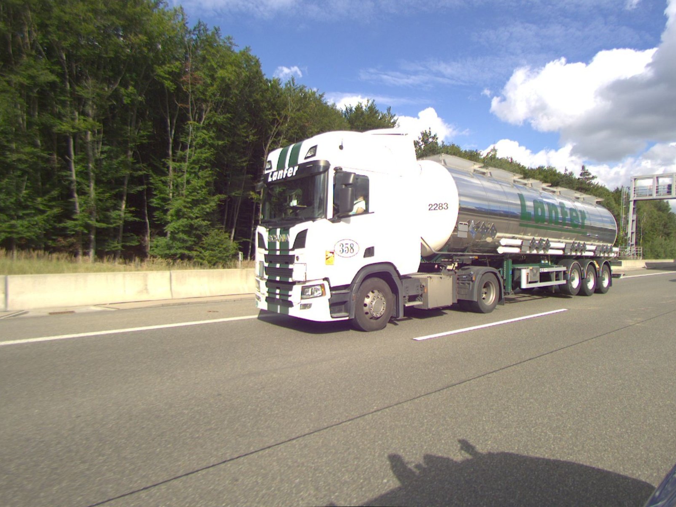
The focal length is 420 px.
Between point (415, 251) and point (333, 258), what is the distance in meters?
1.78

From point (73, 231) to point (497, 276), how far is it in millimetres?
32825

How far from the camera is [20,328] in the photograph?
26.4 feet

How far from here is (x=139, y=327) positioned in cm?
814

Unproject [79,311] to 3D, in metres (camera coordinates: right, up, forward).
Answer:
(-6.02, -1.29, 10.12)

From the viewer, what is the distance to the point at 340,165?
290 inches

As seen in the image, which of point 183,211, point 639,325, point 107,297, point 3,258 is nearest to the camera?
point 639,325

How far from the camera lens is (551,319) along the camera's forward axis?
349 inches

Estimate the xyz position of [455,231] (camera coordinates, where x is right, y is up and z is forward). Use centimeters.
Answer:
(276, 50, 967)

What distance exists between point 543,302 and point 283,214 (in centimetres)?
786

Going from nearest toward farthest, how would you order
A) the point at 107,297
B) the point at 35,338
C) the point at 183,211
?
the point at 35,338
the point at 107,297
the point at 183,211

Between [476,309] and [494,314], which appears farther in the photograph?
[476,309]

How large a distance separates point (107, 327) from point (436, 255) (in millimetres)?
7243

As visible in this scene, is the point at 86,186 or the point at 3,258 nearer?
the point at 3,258

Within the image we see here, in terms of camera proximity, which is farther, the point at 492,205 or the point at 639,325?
the point at 492,205

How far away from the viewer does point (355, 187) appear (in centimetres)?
937

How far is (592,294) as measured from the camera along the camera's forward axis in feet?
45.2

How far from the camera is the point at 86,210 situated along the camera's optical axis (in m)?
31.1

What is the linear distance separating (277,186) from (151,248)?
3244cm

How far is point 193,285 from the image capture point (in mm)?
12414

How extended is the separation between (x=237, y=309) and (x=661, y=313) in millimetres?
10187

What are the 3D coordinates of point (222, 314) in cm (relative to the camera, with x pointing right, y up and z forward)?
(-261, -133, 972)

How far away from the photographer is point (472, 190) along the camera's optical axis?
383 inches
